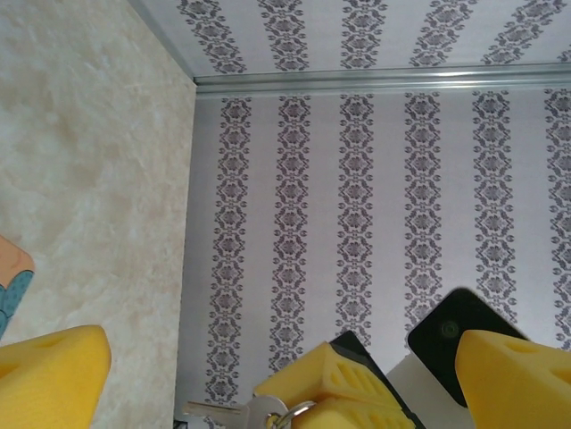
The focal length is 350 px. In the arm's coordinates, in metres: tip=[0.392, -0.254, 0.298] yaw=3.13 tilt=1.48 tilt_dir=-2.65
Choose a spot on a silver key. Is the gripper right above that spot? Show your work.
Silver key: pixel (260, 411)
Spot straight below the gripper: left of the picture
Offset right in the picture ≈ 0.016 m
Offset up in the picture ≈ -0.026 m
Picture right, in the arm's axes = (cos(yaw), sin(yaw)) = (cos(3.13), sin(3.13)) = (-1.000, 0.012)
Picture up, in the arm's axes = (-sin(yaw), cos(yaw)) = (-0.012, -1.000)
Move = offset right * picture right + offset up * picture up = 0.016 * (-1.000, 0.012) + (-0.026) * (-0.012, -1.000) = (-0.016, 0.026) m
New position = tip + move = (0.392, -0.254) + (-0.016, 0.026) = (0.376, -0.228) m
Distance to move = sqrt((-0.016)^2 + 0.026^2) = 0.031 m
Lined up (within 0.02 m)? 0.031 >= 0.02, so no
